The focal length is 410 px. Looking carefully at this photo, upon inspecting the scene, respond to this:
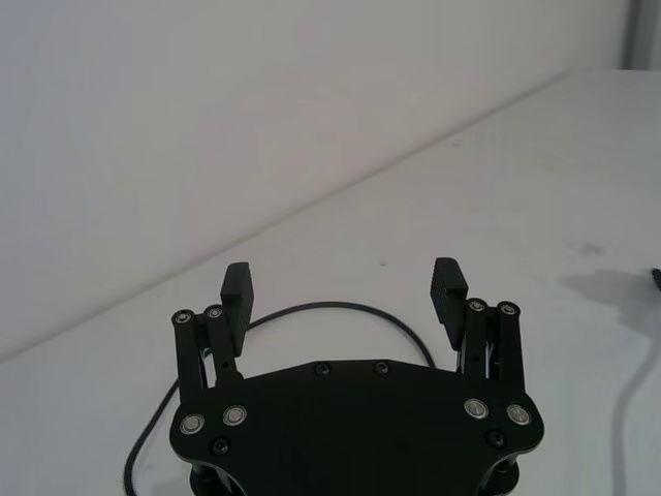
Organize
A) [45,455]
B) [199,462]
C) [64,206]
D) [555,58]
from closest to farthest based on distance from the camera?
1. [199,462]
2. [45,455]
3. [64,206]
4. [555,58]

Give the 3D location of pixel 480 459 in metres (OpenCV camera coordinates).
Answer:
(0.033, 0.046, 0.089)

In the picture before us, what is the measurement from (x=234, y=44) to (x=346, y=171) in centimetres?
21.2

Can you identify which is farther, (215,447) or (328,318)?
(328,318)

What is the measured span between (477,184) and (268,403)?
0.46 meters

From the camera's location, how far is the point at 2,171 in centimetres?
35.6

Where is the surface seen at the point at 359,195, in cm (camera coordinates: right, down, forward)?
(3.8, -7.5, 54.2)

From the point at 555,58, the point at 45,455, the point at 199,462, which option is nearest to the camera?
the point at 199,462

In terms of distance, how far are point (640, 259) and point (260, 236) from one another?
0.39 meters

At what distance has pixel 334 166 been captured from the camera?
0.54 meters

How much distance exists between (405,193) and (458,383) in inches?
16.92

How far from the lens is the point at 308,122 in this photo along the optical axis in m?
0.49

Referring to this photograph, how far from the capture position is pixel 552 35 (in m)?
0.67

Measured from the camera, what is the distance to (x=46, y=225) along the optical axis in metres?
0.39

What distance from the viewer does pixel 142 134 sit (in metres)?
0.40

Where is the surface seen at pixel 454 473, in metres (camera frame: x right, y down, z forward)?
(0.026, 0.047, 0.086)

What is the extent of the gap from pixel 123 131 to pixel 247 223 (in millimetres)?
172

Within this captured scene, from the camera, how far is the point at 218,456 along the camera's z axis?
91 millimetres

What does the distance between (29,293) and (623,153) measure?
67.5 centimetres

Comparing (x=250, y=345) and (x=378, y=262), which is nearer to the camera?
(x=250, y=345)

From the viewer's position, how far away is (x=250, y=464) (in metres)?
0.09

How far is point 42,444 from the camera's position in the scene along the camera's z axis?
0.32 meters

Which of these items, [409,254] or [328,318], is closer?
[328,318]
